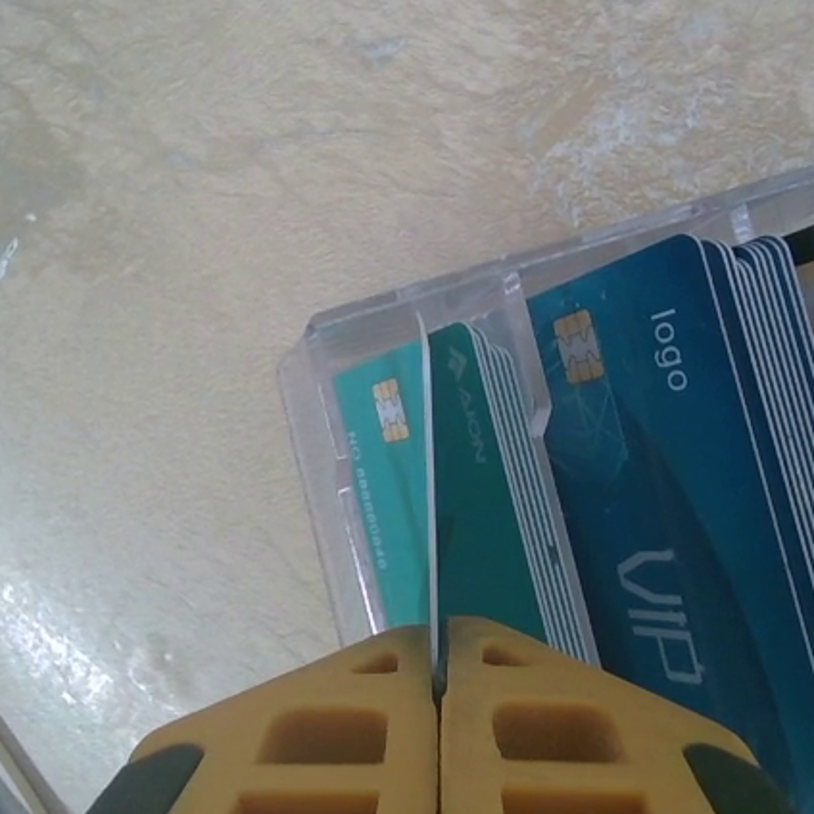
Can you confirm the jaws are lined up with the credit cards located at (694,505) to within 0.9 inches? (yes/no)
No
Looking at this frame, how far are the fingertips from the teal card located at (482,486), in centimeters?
3.0 centimeters
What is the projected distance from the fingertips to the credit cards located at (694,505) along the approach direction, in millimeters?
19 millimeters
